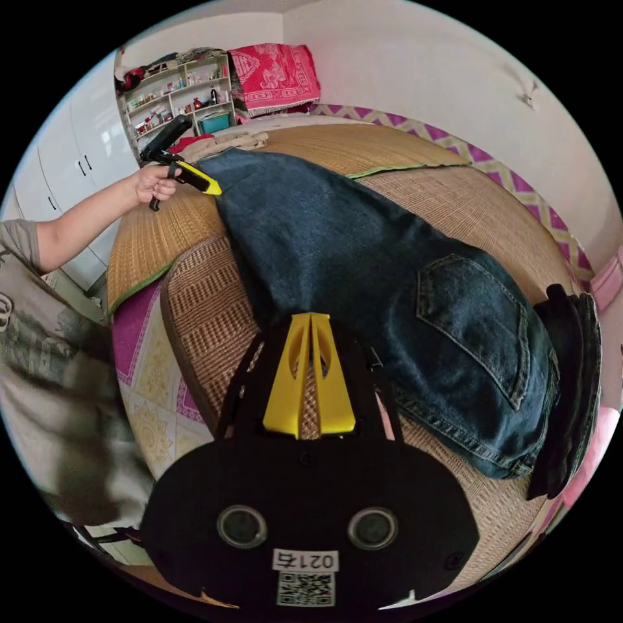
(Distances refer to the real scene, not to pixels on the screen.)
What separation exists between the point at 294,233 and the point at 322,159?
1.441 feet

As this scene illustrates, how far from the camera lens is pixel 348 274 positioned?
0.810 ft

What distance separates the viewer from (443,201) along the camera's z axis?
1.308ft

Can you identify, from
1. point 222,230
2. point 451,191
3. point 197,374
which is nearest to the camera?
point 197,374

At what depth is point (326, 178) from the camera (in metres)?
0.37

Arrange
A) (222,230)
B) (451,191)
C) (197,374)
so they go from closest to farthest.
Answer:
(197,374), (222,230), (451,191)

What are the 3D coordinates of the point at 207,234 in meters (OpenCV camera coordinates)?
(-0.204, -0.161, 0.300)

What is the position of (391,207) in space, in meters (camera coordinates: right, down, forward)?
(0.156, -0.223, 0.316)

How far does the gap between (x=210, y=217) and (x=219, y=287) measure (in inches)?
8.07

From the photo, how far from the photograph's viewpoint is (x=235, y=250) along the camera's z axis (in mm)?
273

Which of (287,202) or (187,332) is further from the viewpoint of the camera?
(287,202)

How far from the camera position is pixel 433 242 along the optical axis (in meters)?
0.28

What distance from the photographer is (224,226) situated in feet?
1.00

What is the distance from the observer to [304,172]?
1.244 feet

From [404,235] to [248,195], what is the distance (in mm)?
331

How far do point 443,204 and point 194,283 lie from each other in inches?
24.89

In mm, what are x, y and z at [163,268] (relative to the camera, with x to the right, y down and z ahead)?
(-273, -92, 265)

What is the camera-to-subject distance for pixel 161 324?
0.724 feet

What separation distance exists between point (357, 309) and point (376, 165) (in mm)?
588

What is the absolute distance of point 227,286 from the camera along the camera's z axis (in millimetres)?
249

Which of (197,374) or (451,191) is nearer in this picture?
(197,374)

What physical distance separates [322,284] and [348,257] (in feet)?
0.20

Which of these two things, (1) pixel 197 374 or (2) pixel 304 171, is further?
(2) pixel 304 171
